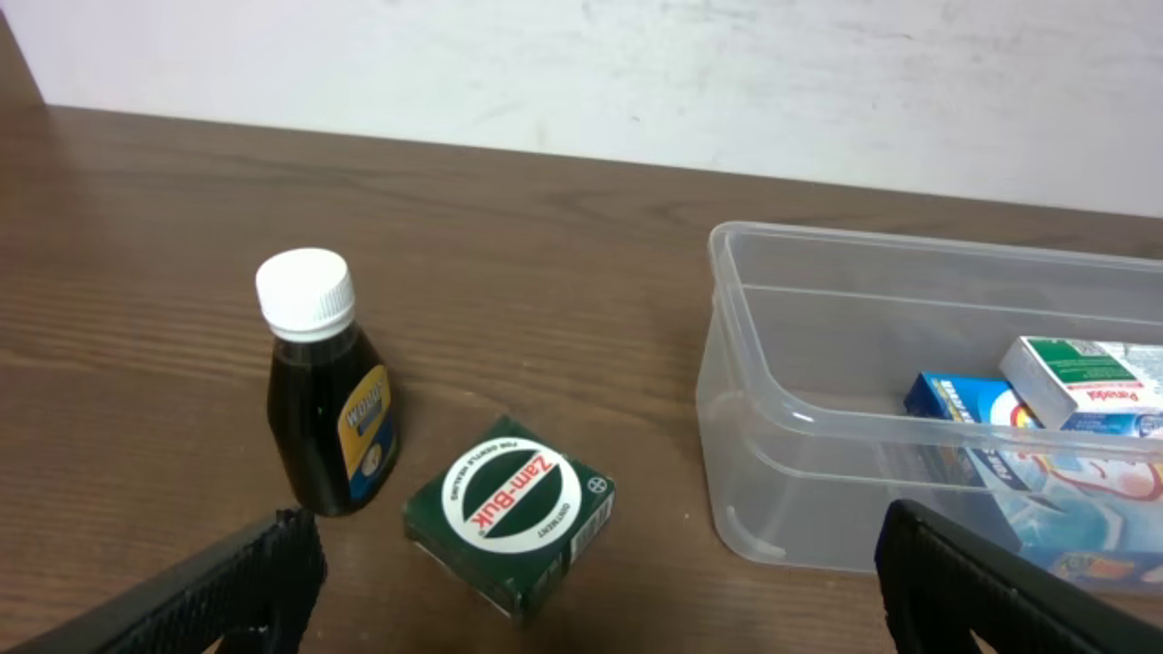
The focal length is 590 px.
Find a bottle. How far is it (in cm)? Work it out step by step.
Pixel: (329, 391)
Edges: (268, 392), (385, 369)
Size in the image = √((385 − 268)² + (392 − 369)²) = 119 px
True size ≈ 4.4 cm
Depth = focal length × true size / size in the image = 590 × 4.4 / 119 = 21.8 cm
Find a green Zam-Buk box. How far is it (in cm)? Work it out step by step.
Pixel: (506, 516)
Edges: (458, 574), (555, 451)
Size in the image = √((555 − 458)² + (574 − 451)²) = 157 px
True size ≈ 6.2 cm
Depth = focal length × true size / size in the image = 590 × 6.2 / 157 = 23.3 cm
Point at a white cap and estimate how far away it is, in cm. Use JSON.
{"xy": [300, 278], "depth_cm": 20.1}
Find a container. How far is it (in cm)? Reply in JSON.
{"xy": [854, 309], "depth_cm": 31.0}
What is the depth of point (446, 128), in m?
0.574
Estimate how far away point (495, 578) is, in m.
0.213
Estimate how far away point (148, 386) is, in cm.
30.1
